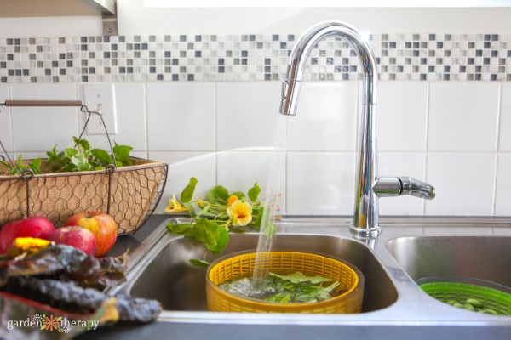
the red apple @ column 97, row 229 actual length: 0.075 meters.
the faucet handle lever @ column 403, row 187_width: 0.033 meters.
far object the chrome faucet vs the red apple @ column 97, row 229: The chrome faucet.
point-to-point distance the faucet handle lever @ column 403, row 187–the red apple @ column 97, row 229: 0.547 meters.
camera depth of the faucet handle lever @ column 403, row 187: 1.056 meters.
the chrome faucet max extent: 0.398 meters.
